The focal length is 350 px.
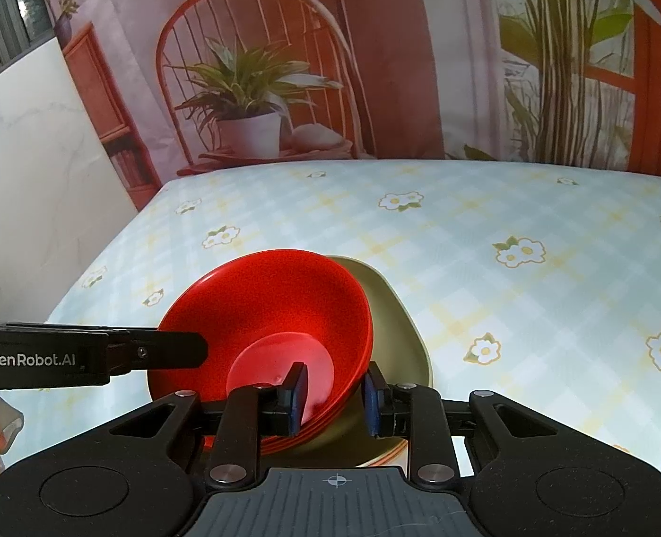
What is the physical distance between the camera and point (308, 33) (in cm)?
44.2

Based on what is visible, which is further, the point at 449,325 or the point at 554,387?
the point at 449,325

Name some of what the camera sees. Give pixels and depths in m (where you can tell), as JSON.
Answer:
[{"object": "green plates", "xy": [396, 325]}, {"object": "table", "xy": [538, 297], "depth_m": 0.231}, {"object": "white marble-look panel", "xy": [32, 168]}]

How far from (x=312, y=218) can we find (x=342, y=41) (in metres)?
0.283

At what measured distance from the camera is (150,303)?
341 mm

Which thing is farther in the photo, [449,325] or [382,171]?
[382,171]

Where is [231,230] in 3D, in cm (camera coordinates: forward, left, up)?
(40.7, 11.7, 4.6)

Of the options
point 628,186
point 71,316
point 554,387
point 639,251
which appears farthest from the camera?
point 71,316

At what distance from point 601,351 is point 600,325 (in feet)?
0.077

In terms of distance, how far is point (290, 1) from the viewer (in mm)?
410

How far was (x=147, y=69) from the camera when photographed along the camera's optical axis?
57.7cm

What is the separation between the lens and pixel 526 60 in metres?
0.351

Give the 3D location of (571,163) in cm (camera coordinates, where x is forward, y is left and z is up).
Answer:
(41.2, -34.9, 15.8)

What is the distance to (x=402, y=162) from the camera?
449 millimetres

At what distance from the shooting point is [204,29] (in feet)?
1.576

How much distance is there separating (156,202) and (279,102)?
269 millimetres

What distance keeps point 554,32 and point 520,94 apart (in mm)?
108

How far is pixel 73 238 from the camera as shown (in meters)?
0.915
